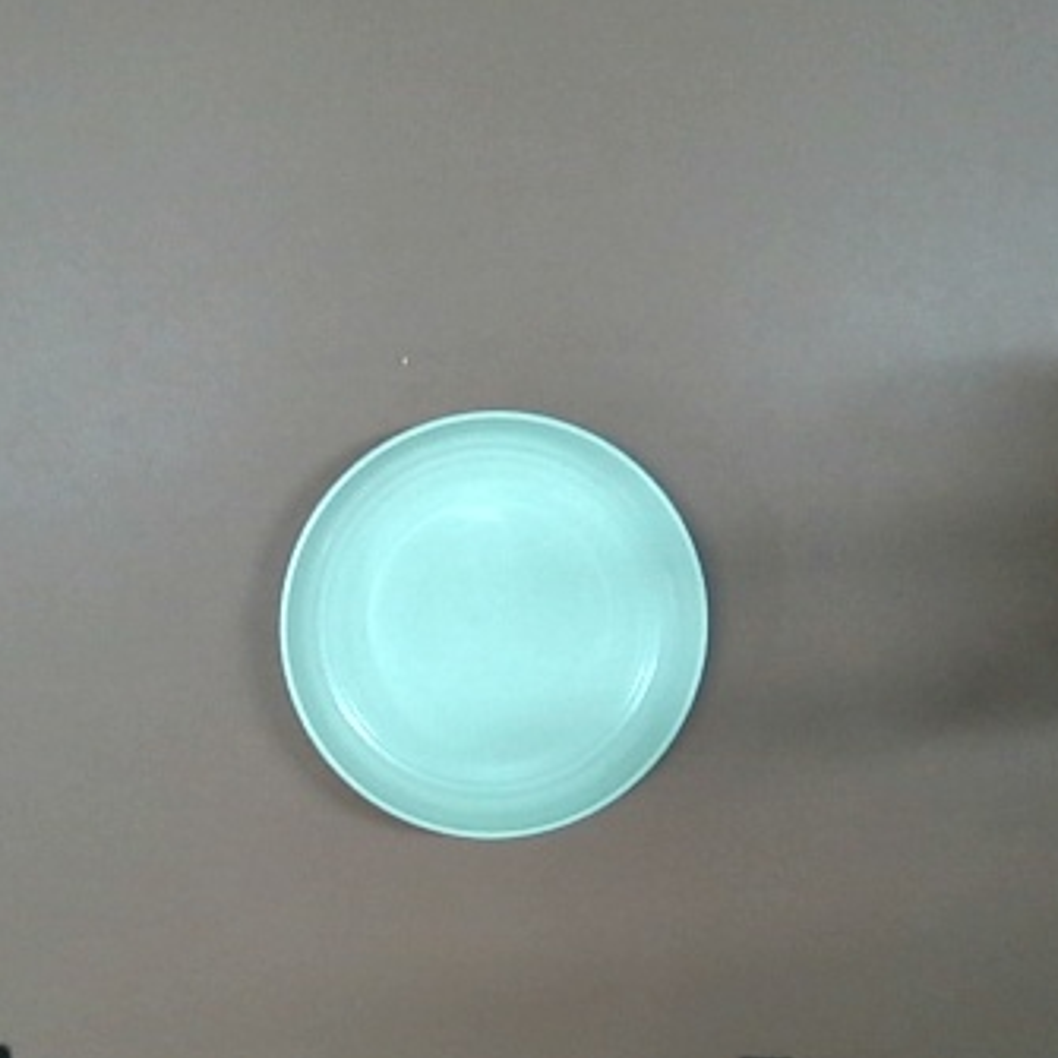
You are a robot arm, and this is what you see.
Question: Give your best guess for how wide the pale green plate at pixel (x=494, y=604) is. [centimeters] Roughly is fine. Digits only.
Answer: 19

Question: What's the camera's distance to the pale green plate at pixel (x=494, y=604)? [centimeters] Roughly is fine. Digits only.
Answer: 54

